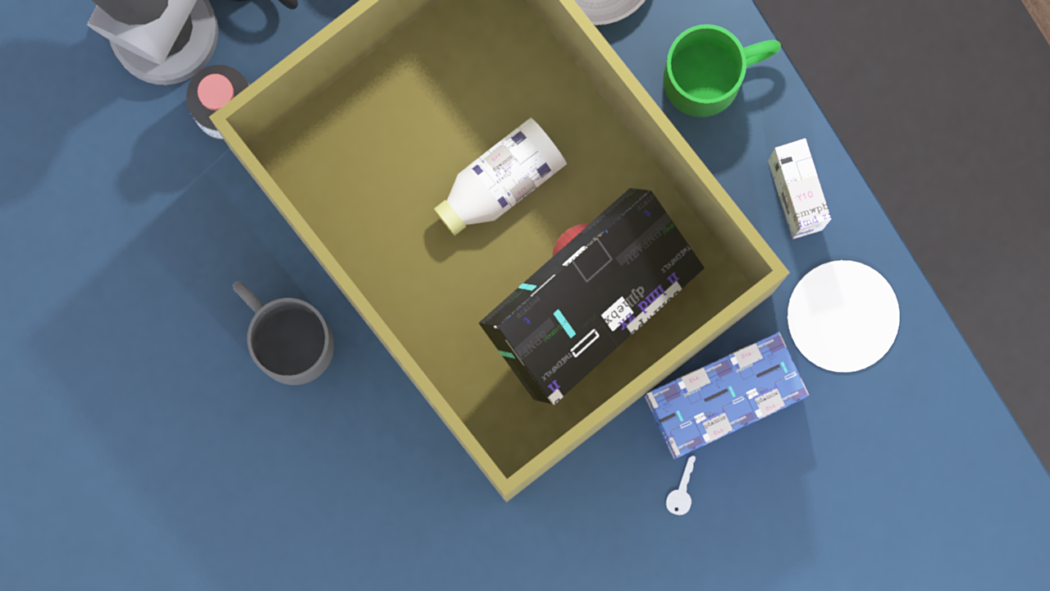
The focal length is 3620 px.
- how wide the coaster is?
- 0.10 metres.
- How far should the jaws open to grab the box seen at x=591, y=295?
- 0.10 metres.
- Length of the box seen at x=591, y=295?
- 0.19 metres.
